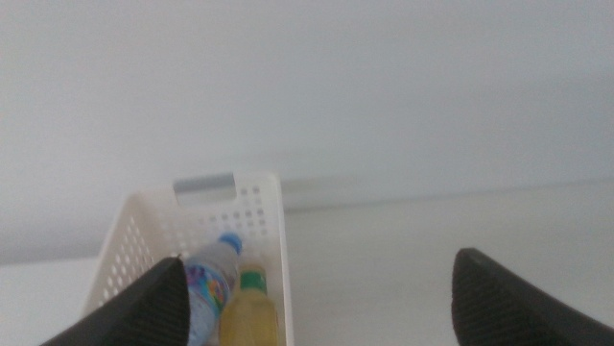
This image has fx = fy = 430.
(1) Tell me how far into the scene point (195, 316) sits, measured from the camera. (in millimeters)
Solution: about 421 millimeters
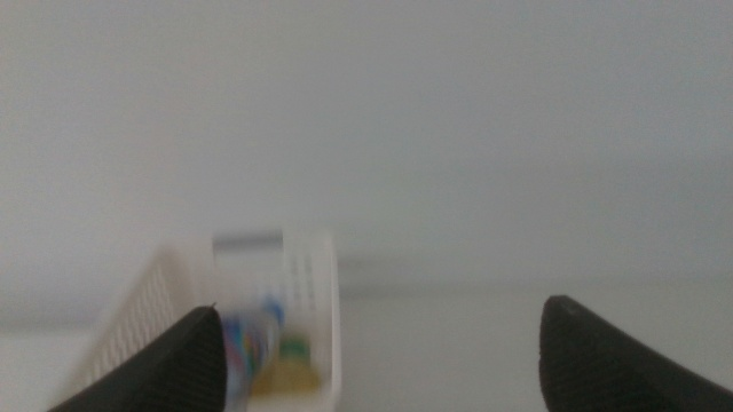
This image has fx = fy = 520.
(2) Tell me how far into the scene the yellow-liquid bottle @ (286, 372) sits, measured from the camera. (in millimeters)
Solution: about 487 millimeters
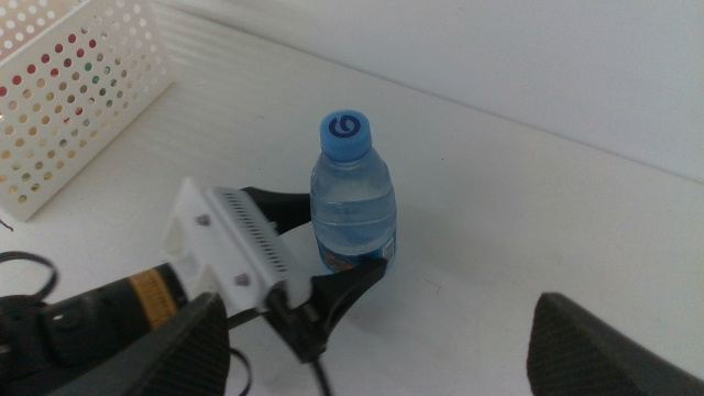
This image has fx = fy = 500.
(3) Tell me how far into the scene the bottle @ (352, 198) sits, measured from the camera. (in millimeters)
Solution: about 322 millimeters
